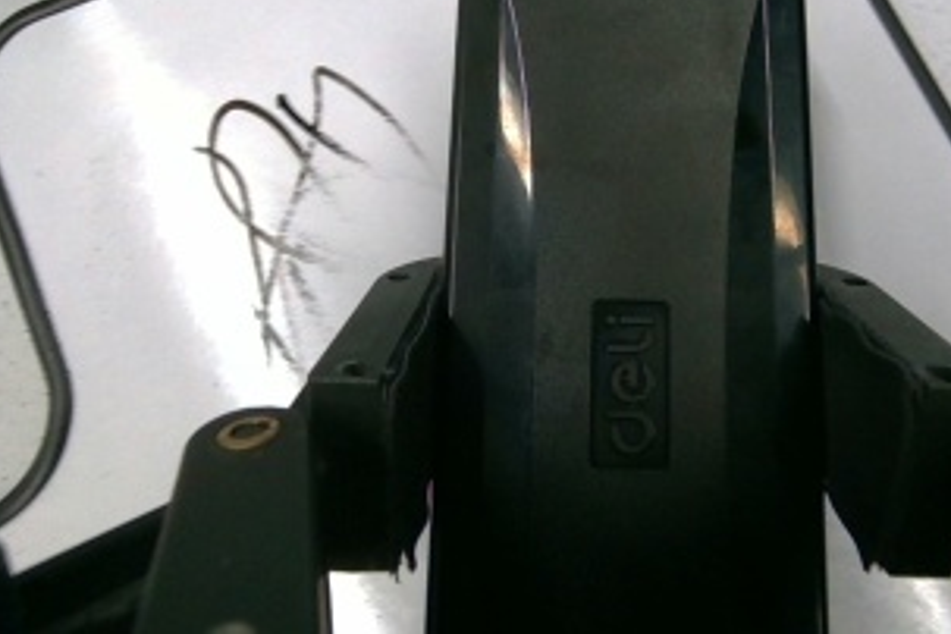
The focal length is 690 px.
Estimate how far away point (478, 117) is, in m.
0.081
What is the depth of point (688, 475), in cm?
7.4
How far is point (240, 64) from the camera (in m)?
0.123
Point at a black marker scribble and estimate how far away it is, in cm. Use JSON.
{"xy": [277, 255], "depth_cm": 11.7}
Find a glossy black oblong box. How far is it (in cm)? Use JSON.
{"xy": [629, 478], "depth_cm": 7.4}
